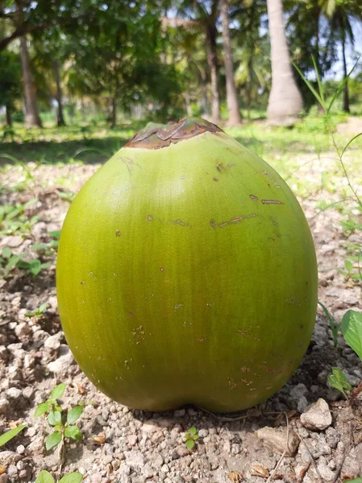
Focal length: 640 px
**Question:** Exceeds 50 cm in width: the green coconut at pixel <187, 273>? Format: JSON
**Answer:** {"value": false}

**Question:** In the real world, how wide is the small plant sprout at pixel <60, 419>, in cm? Format: JSON
**Answer:** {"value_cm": 3.5}

**Question:** Which one is more in the foreground, the green coconut at pixel <187, 273> or the small plant sprout at pixel <60, 419>? Format: JSON
**Answer:** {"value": "green coconut"}

**Question:** How long is the small stone at pixel <279, 439> physically, in cm? Format: JSON
**Answer:** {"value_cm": 3.2}

**Question:** the depth at the small stone at pixel <279, 439>, in cm? Format: JSON
**Answer:** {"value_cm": 46.8}

